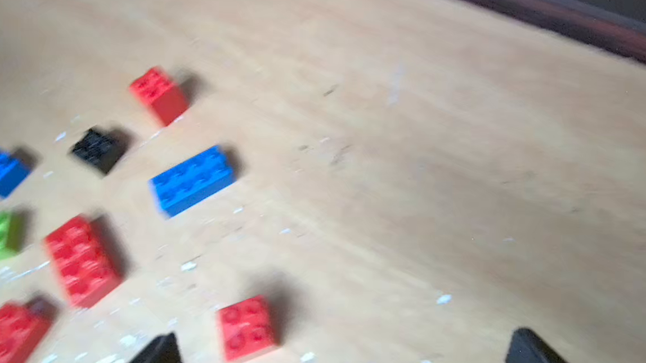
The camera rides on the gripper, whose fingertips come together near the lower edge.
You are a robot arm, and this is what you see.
Relative to the jaws, the side-to-side position of the long blue brick @ (x=197, y=176) is 5 inches to the left.
Along where the gripper points, the separation between its tips and the long blue brick @ (x=197, y=176) is 8 inches.
